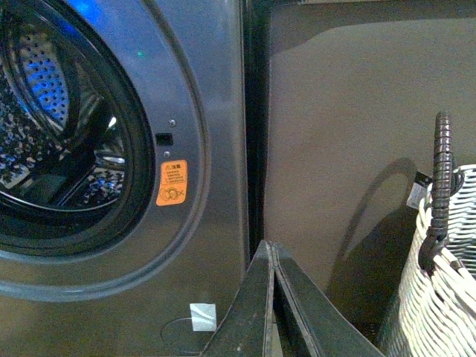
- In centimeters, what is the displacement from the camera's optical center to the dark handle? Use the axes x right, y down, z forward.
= (15.4, 0.3, 22.2)
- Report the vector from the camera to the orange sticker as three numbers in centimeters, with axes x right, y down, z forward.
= (-7.9, 0.1, 35.6)
